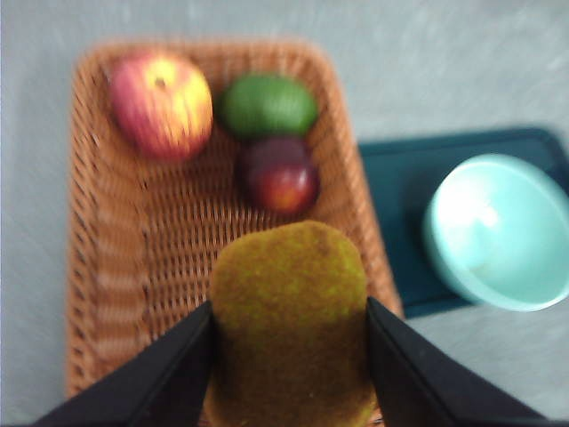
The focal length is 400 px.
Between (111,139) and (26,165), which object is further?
(26,165)

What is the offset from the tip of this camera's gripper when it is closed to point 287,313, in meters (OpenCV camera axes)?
(-0.002, -0.004, -0.021)

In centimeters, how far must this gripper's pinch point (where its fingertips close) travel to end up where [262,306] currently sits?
2.3

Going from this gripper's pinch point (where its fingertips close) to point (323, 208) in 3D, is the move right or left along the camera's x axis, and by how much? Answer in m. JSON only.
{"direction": "right", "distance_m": 0.024}

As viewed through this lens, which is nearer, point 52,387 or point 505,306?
point 52,387

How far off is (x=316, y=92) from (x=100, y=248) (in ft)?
0.653

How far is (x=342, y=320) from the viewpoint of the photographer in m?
0.104

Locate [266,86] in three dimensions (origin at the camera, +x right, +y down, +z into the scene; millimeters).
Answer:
(-19, -96, 306)

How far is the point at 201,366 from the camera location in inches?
4.06

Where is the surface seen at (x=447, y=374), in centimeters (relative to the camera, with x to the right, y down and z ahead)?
(3.1, 3.2, 8.0)

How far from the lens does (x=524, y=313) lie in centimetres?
35.1

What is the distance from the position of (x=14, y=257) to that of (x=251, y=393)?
26.8 cm

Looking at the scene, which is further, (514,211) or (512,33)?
(512,33)

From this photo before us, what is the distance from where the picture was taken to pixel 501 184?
34.7cm

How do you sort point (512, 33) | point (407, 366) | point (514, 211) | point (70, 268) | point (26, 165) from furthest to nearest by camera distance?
1. point (512, 33)
2. point (514, 211)
3. point (26, 165)
4. point (70, 268)
5. point (407, 366)

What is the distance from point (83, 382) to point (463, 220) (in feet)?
1.040

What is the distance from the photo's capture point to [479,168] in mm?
333

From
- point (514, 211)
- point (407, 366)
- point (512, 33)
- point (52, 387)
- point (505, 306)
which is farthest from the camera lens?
point (512, 33)

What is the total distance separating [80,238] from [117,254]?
27mm

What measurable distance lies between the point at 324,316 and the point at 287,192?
0.186 m

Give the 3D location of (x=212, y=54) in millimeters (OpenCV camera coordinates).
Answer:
(-60, -122, 311)

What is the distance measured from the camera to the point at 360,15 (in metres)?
0.447

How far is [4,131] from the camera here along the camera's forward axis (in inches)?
12.78

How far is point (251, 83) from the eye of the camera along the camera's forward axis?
306mm

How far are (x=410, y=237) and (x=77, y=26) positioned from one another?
358mm

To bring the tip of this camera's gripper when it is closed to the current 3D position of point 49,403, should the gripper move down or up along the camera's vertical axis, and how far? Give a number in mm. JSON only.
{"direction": "down", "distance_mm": 94}

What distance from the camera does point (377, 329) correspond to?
0.103m
